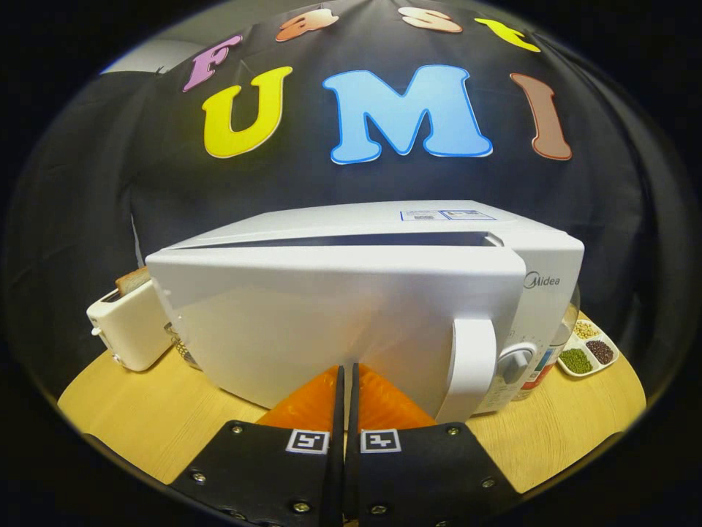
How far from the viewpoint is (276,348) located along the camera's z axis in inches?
5.99

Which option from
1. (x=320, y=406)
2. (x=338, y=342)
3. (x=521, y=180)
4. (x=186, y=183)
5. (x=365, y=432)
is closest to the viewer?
(x=365, y=432)

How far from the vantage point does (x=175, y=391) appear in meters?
0.263

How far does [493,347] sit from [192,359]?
0.432 metres

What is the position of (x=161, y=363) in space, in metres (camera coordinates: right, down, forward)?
(-0.395, 0.230, 0.336)

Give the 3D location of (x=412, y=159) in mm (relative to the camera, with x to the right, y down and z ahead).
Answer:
(128, -254, 455)

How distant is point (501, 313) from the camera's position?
97 mm

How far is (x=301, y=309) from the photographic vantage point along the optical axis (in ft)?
0.418

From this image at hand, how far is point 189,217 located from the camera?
23.85 inches

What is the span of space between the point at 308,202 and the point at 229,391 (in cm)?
47.5

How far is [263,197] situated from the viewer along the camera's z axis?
562 mm

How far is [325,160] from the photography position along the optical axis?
506 millimetres

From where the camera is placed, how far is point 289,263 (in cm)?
11.9

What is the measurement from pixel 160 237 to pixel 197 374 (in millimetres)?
606

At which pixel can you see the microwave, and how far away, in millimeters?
(347, 315), 120 millimeters

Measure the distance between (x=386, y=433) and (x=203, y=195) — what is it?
74.2cm

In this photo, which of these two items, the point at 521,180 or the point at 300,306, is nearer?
the point at 300,306

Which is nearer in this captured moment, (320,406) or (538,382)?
(320,406)
